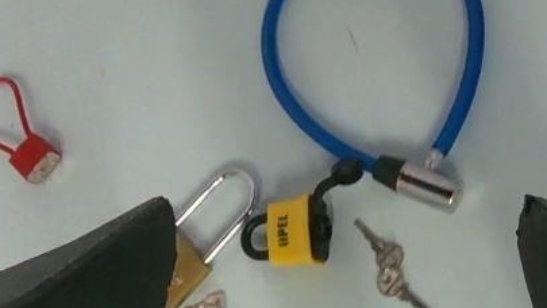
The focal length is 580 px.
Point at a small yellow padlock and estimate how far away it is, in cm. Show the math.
Position in the image: (295, 219)
Edge pixels: (297, 198), (329, 251)
Apparent size = √((329 − 297)² + (251 − 198)²) = 62 px
Actual size ≈ 4.2 cm
Distance from the camera = focal length × actual size / apparent size = 580 × 4.2 / 62 = 39.3 cm
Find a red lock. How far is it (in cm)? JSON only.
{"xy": [35, 156], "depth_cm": 49.6}
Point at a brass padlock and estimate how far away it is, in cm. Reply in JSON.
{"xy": [191, 268], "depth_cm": 42.4}
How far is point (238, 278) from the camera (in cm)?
42.5
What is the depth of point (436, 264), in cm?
38.6
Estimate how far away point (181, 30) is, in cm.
51.4
